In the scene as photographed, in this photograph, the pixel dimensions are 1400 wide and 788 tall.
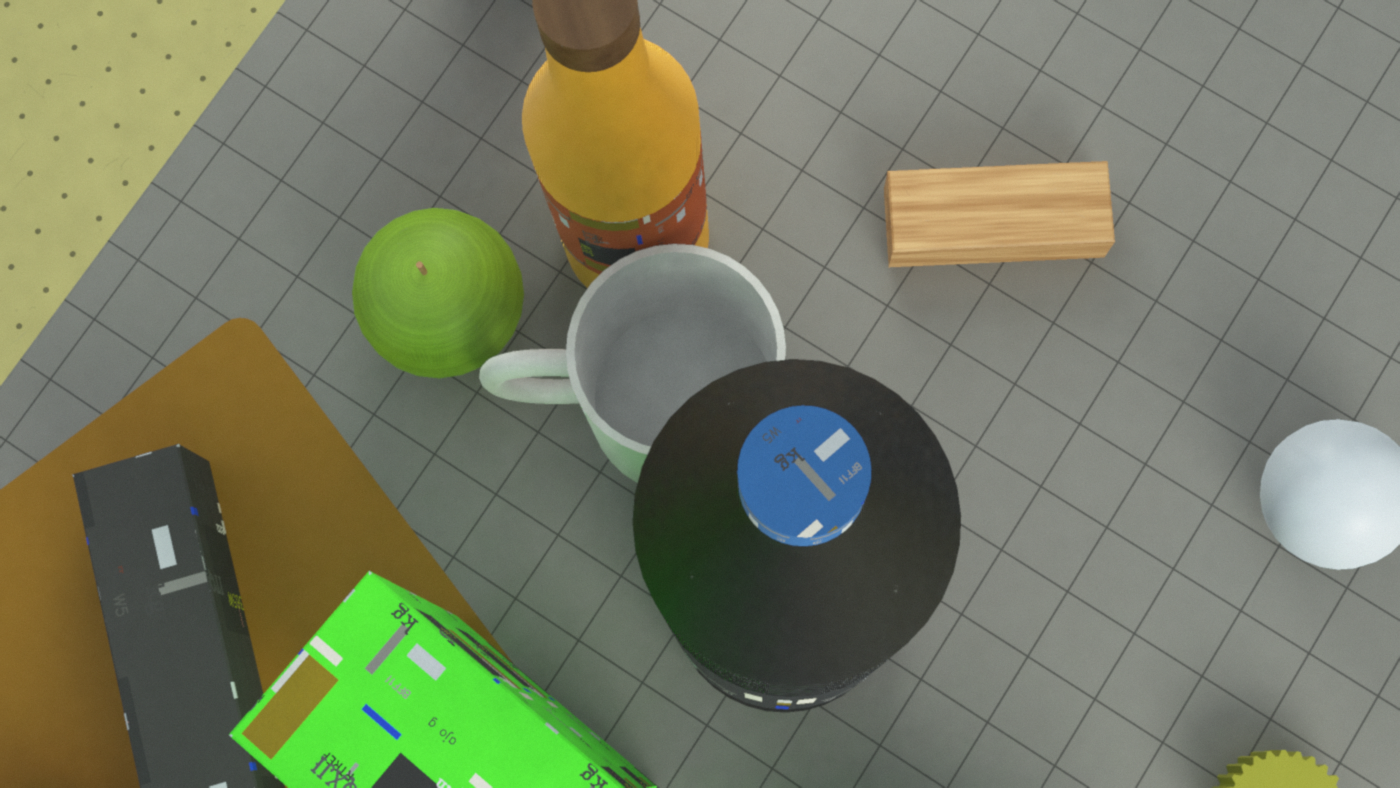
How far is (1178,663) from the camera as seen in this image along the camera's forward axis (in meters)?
0.69

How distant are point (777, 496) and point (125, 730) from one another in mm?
403

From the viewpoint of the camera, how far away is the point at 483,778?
531 mm

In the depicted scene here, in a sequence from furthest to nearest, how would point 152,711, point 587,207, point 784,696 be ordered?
point 152,711 → point 587,207 → point 784,696

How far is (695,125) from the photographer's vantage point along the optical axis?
59.9 centimetres

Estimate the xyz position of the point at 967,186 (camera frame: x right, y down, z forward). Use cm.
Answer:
(10.7, -8.3, 71.3)

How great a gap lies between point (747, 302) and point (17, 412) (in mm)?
306

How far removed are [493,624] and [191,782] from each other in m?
0.13

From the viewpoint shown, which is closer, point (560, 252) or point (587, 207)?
point (587, 207)

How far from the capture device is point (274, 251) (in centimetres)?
74.1

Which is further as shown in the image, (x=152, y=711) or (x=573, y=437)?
(x=573, y=437)

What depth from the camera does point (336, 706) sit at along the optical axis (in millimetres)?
537

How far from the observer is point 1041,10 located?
75.3 cm

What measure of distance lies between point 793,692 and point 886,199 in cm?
27.4

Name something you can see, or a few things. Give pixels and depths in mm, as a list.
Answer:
- bottle [613, 136]: 568 mm

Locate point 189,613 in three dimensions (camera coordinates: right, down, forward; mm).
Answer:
(-192, 82, 669)

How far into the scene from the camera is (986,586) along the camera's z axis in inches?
27.70

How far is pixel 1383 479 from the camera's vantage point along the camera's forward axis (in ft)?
2.14
